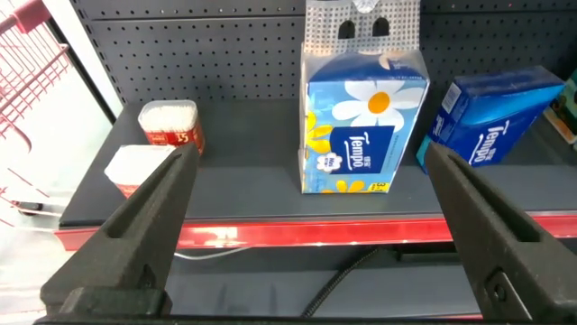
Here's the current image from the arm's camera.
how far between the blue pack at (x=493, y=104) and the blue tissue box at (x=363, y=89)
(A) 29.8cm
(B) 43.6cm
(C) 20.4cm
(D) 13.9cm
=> (C)
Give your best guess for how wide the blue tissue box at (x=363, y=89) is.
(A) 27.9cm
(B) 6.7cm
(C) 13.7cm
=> (C)
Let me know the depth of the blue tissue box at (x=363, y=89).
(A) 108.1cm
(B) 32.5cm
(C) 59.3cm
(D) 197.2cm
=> (B)
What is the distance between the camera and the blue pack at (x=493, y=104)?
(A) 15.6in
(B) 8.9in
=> (A)
